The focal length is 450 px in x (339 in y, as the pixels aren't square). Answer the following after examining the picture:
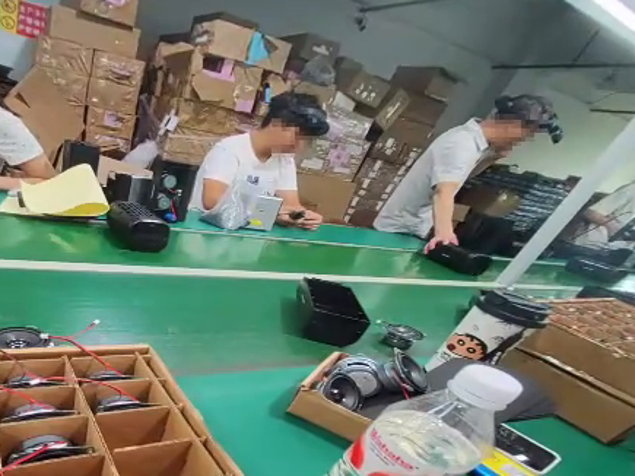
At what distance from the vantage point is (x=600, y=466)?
2.131 feet

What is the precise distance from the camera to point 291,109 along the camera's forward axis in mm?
2042

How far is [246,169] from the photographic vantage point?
216.1 cm

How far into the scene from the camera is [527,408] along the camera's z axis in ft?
1.895

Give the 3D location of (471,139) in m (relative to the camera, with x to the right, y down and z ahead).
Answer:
(0.673, -0.570, 2.696)

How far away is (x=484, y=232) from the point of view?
288.3 cm

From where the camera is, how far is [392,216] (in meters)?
2.990

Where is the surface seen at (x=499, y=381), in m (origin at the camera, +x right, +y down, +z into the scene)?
(0.105, 0.114, 0.287)

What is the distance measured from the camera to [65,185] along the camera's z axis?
47.87 inches

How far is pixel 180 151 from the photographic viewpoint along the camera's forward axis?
14.682 feet

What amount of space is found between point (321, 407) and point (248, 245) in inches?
48.69

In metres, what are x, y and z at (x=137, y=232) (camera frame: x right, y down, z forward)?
(-0.384, -0.025, 0.960)

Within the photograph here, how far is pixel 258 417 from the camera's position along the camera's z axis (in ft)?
1.591
